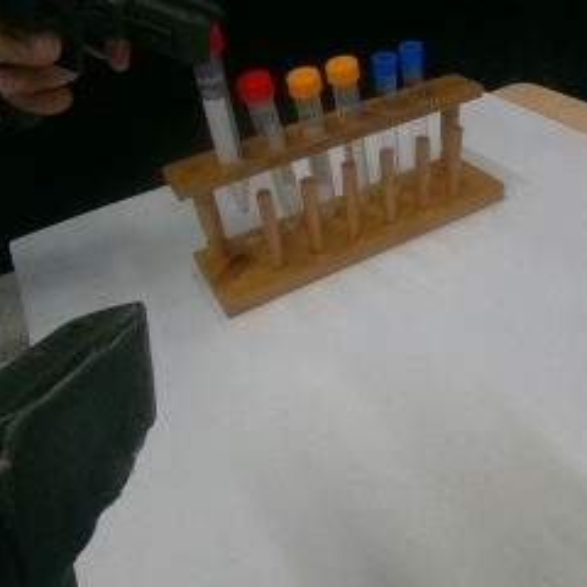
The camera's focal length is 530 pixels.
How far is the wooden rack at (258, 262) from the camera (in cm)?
38.9
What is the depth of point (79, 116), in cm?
106.8
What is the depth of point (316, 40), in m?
1.160
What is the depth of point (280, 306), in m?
0.358
